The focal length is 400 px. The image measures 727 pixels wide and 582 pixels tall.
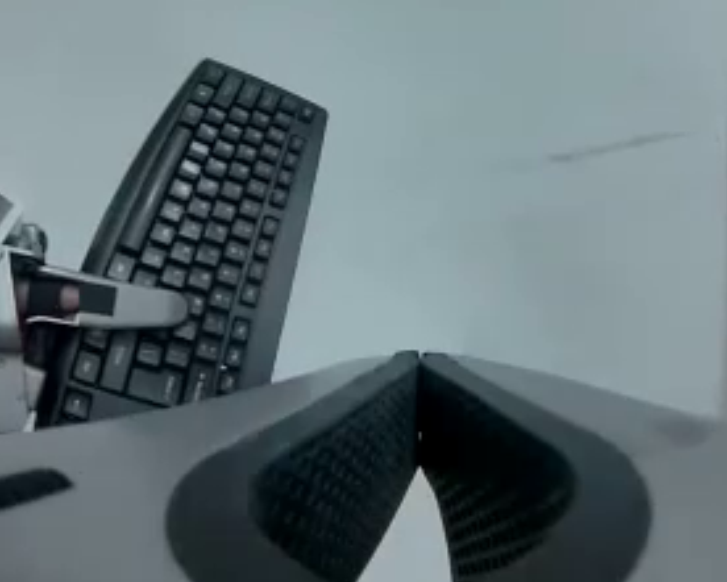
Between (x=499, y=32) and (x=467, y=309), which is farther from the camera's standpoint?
(x=467, y=309)

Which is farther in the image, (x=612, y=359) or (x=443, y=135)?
(x=612, y=359)

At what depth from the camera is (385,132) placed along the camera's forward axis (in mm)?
604

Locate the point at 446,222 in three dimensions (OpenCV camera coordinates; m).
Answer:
(0.139, -0.112, 0.652)

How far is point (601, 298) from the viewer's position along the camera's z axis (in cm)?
69.2

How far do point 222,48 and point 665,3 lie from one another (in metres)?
0.824

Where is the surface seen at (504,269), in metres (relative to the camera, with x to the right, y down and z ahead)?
(0.246, -0.030, 0.678)

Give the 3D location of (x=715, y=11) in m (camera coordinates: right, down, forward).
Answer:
(0.695, -0.505, 0.465)

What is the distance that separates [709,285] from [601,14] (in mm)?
612

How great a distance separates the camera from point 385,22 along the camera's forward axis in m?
0.538

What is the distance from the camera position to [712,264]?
2.161 ft

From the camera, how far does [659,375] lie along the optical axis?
2.484 feet

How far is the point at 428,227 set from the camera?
657 millimetres

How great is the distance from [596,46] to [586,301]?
47.7cm

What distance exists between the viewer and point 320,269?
2.276 ft

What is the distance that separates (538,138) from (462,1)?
270 mm

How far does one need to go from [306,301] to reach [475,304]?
29.7 cm

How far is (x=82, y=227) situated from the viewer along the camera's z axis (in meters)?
0.695

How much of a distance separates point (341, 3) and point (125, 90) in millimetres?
414

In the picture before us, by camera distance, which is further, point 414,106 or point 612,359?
point 612,359

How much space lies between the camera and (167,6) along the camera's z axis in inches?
21.39
